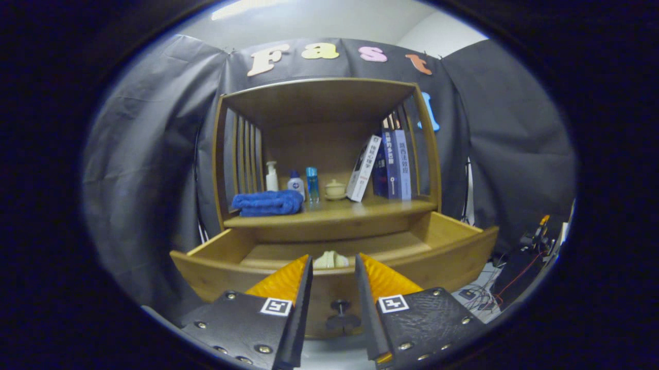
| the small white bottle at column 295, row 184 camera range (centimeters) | 62.4 |
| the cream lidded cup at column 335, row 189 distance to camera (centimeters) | 60.2 |
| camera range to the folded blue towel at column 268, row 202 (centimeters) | 39.4 |
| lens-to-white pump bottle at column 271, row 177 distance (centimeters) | 61.4 |
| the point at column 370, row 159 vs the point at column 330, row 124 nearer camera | point at column 370, row 159 |
